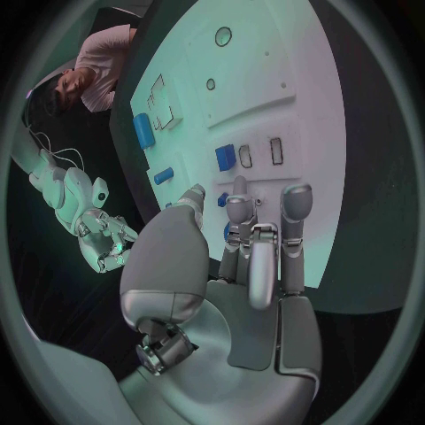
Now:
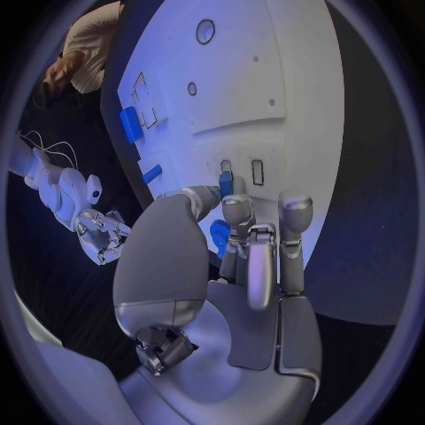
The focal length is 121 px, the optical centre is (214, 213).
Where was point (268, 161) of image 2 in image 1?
[286, 137]
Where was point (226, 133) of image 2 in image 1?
[243, 120]
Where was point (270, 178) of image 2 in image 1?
[289, 155]
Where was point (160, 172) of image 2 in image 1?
[171, 175]
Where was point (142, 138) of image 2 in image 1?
[154, 145]
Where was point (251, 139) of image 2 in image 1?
[267, 121]
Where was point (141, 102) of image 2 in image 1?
[156, 105]
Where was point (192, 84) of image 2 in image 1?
[211, 80]
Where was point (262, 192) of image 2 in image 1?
[282, 172]
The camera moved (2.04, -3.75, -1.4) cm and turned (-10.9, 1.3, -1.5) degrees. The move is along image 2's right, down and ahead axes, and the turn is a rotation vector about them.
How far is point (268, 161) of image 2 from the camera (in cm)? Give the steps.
In image 1: (286, 137)
Lens distortion: too large to triangulate
Depth ~ 10.2 cm
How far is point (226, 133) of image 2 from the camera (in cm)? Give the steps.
In image 1: (243, 120)
Lens distortion: too large to triangulate
Depth ~ 11.8 cm
